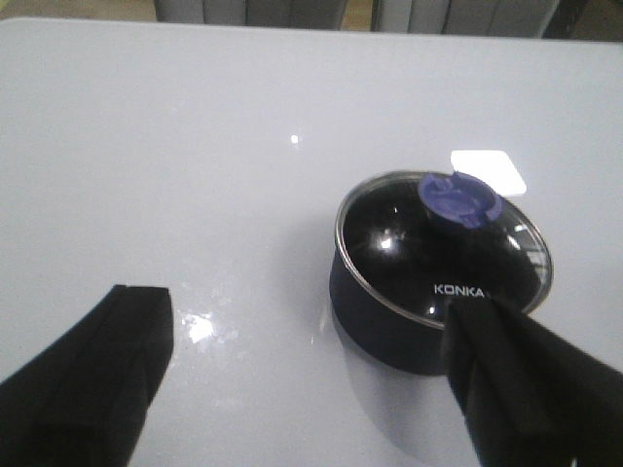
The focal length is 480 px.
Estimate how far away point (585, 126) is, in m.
0.698
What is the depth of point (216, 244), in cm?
47.5
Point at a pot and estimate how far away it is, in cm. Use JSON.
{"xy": [426, 240], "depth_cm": 36.6}
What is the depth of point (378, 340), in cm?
37.5
